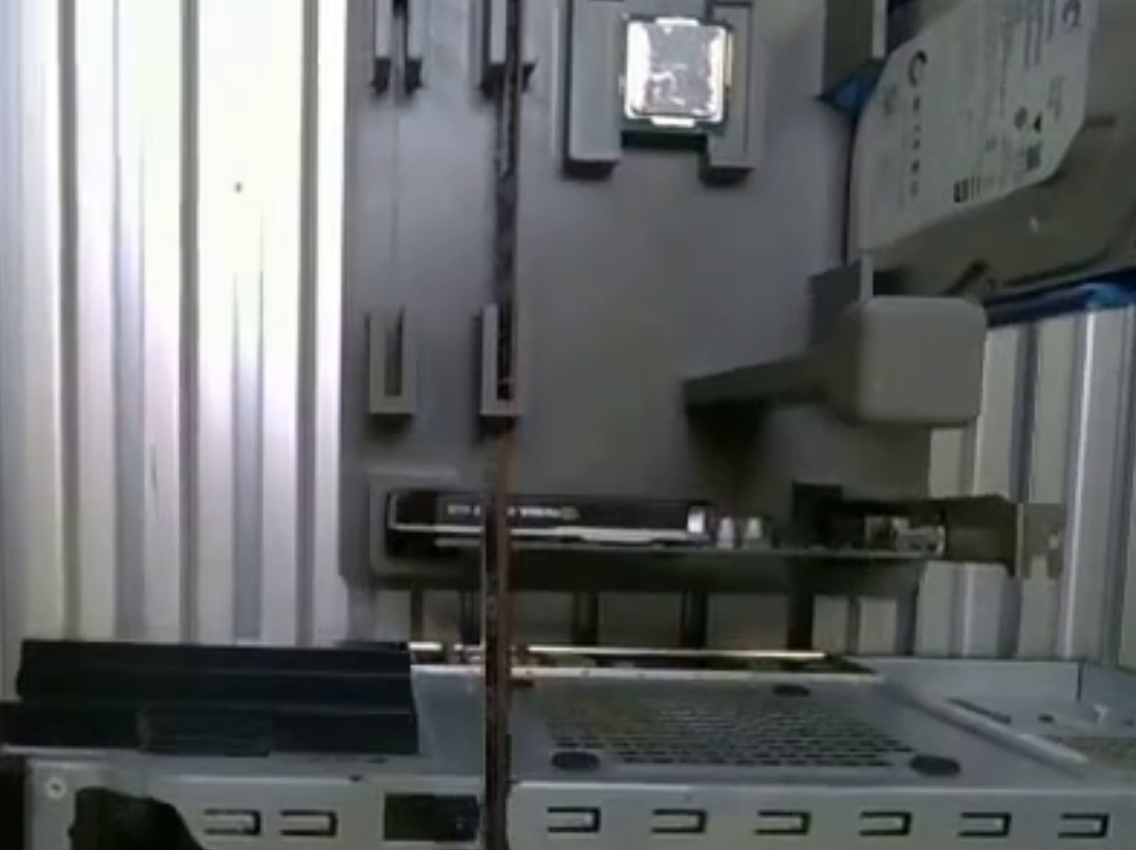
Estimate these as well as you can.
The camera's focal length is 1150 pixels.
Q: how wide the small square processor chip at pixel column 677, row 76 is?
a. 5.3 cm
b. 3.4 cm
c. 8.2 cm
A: b
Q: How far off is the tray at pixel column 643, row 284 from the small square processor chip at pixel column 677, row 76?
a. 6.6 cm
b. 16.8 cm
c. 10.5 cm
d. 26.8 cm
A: a
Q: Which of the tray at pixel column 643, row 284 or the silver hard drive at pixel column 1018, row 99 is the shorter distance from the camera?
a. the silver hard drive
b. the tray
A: a
